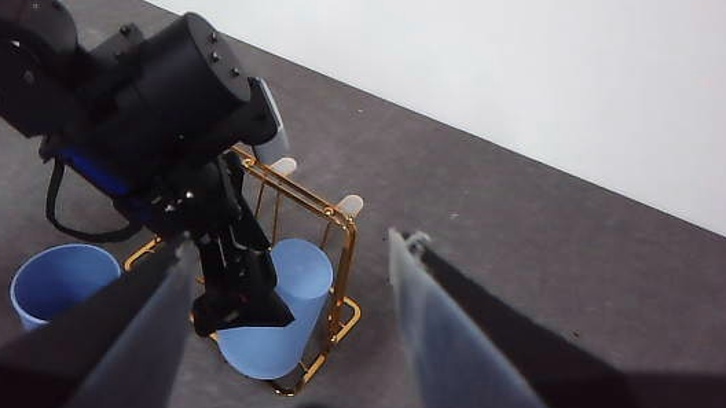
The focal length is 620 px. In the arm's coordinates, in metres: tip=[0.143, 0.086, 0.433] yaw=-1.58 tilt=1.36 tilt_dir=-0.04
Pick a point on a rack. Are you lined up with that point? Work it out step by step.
Rack: at (329, 216)
Spot straight below the gripper: below the picture
Offset right in the picture: about 0.060 m
Offset up in the picture: about 0.311 m
Picture right, in the arm's axes = (cos(yaw), sin(yaw)) = (cos(-1.58), sin(-1.58)) = (-0.009, -1.000)
Picture up, in the arm's axes = (-sin(yaw), cos(yaw)) = (1.000, -0.009)
Move = offset right * picture right + offset up * picture up = 0.060 * (-0.009, -1.000) + 0.311 * (1.000, -0.009) = (0.310, -0.063) m
Goal = tip + move = (0.143, 0.086) + (0.310, -0.063) = (0.453, 0.023) m
Distance to move = sqrt(0.310^2 + (-0.063)^2) = 0.316 m
Lined up (within 0.02 m)? 0.316 >= 0.02, so no
